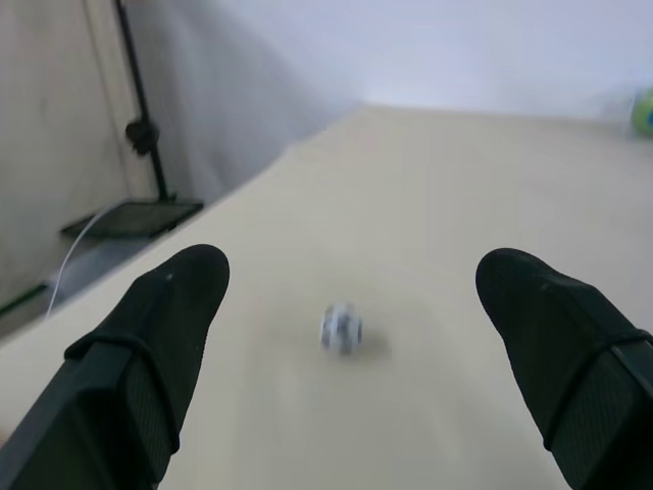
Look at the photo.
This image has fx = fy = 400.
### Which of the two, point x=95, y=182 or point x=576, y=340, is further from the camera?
Point x=95, y=182.

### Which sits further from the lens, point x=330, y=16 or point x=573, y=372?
Point x=330, y=16.

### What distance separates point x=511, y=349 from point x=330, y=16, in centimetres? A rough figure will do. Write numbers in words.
Eighty-seven centimetres.

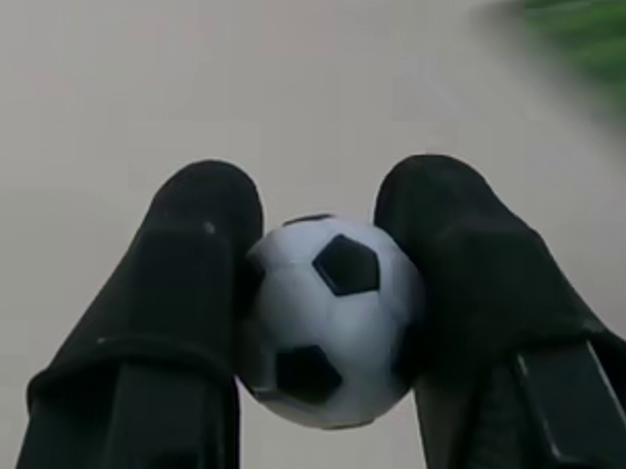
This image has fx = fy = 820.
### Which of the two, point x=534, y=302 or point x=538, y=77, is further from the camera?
Point x=538, y=77.

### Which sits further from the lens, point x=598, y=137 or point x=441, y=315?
Point x=598, y=137.

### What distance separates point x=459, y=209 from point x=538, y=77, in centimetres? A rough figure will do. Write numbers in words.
Seventeen centimetres.

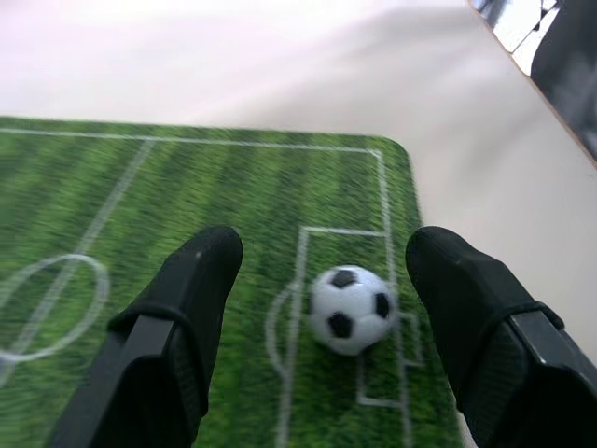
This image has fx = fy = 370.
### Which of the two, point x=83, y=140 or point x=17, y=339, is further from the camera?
Point x=83, y=140.

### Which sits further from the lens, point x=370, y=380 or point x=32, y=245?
Point x=32, y=245.

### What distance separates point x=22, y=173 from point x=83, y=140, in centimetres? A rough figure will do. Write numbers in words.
Three centimetres.

